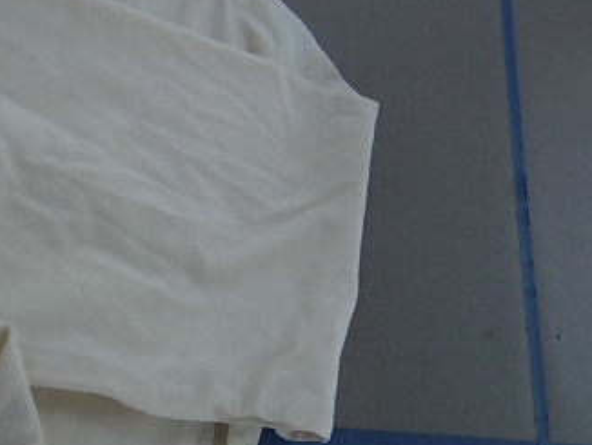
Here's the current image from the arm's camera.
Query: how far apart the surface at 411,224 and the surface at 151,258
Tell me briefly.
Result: Around 14.2 cm.
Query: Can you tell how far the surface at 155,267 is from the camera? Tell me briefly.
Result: About 26.9 cm from the camera.
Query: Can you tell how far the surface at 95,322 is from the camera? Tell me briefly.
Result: Approximately 24.8 cm.
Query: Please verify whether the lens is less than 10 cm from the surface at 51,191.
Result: No
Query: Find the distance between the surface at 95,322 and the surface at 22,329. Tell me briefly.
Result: Around 2.4 cm.
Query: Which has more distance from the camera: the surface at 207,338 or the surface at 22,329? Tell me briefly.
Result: The surface at 207,338 sits farther back.
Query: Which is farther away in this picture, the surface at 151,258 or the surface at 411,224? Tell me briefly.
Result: The surface at 411,224.
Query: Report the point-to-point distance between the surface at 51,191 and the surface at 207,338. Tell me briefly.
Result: Close to 6.9 cm.
